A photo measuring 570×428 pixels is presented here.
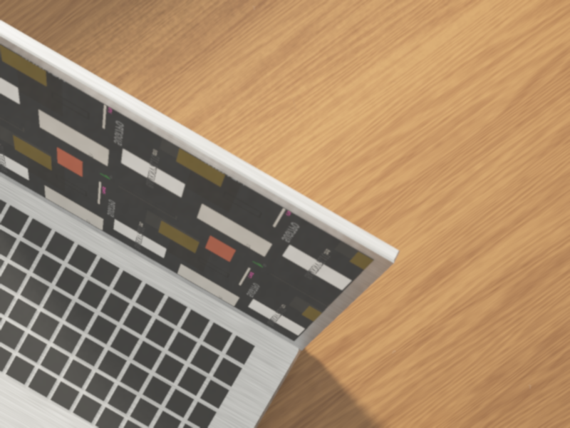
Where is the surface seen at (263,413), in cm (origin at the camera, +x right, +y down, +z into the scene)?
(-1.5, 14.7, 62.6)

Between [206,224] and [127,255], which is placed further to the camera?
[127,255]

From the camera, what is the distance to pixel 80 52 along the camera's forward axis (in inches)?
24.54

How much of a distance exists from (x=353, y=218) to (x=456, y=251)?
0.261 ft

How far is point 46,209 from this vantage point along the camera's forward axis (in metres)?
0.619

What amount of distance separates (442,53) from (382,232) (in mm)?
136

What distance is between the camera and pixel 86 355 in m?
0.624

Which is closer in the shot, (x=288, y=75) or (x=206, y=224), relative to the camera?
(x=206, y=224)

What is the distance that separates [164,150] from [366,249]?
12.1cm

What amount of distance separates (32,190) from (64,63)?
0.624ft

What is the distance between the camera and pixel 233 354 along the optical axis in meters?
0.621

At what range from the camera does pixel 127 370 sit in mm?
624

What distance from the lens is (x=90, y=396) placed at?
2.058ft

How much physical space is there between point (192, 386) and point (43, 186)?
18.0 centimetres

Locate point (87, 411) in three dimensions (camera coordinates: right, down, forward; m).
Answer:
(-0.145, 0.146, 0.627)

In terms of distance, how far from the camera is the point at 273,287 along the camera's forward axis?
1.789ft

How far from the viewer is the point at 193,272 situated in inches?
23.34

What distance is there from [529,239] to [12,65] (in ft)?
1.240

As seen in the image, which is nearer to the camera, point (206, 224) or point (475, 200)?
point (206, 224)

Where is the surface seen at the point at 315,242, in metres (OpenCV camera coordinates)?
(0.017, 0.016, 0.464)

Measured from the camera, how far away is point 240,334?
0.621 m
